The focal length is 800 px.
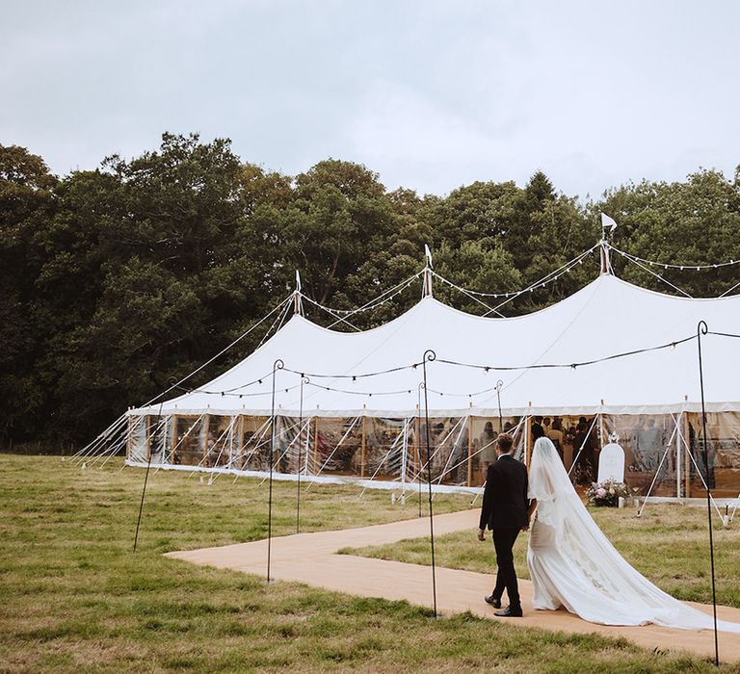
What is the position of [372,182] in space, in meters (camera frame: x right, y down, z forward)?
(0.11, -7.37, 38.31)

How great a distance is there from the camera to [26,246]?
107 feet

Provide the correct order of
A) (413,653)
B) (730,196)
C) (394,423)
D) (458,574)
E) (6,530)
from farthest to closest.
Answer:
(730,196) → (394,423) → (6,530) → (458,574) → (413,653)

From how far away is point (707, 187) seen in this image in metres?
31.1

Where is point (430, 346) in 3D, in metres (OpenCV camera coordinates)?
(1.41, 0.22, 18.89)

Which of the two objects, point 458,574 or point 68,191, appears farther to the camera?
point 68,191

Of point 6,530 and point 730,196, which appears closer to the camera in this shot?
point 6,530

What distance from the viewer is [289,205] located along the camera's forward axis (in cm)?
3381

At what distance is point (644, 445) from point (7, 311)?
26.1 metres

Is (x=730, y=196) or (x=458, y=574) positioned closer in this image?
(x=458, y=574)

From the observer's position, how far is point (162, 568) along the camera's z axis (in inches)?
301

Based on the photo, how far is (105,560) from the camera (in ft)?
26.3

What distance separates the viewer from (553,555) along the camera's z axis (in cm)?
607

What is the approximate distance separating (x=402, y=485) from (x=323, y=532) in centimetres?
554

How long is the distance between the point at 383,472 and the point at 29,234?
72.4 feet

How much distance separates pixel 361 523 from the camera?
37.6 ft

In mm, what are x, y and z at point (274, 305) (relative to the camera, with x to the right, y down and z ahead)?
(-3743, -1223, 31391)

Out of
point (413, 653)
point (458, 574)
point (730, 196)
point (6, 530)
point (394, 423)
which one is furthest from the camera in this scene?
point (730, 196)

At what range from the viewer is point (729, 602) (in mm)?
6332

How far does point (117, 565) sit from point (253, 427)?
39.9 ft

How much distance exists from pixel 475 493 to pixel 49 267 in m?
23.1

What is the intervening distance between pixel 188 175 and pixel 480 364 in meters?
18.7

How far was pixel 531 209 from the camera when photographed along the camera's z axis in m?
33.8
